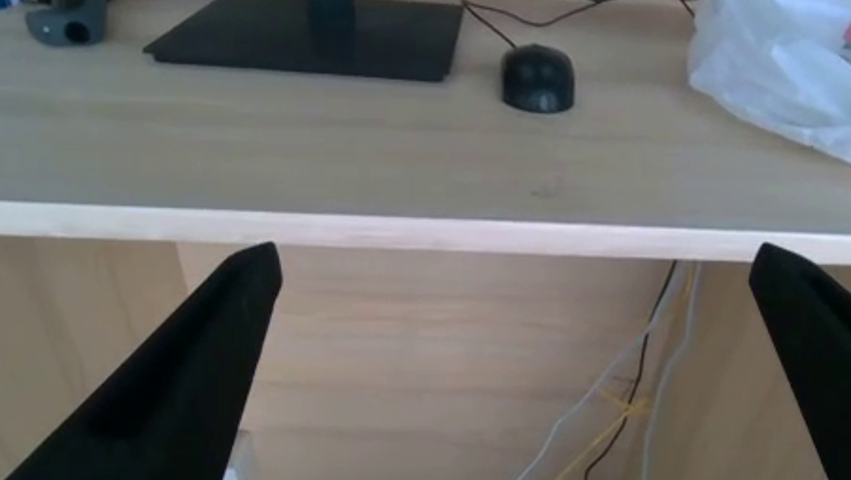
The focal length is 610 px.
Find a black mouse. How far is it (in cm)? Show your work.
Location: (536, 67)
Opposite edges: (502, 79), (574, 79)
Apparent size = 574 - 502 = 72 px
Real size ≈ 5.0 cm
Depth = focal length × real size / apparent size = 610 × 5.0 / 72 = 42.4 cm
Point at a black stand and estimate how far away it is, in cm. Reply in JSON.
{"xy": [331, 33], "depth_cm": 50.9}
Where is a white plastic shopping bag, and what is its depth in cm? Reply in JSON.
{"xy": [846, 29], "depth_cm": 54.9}
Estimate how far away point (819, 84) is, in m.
0.375
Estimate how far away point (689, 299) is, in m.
0.868
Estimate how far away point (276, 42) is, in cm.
48.7
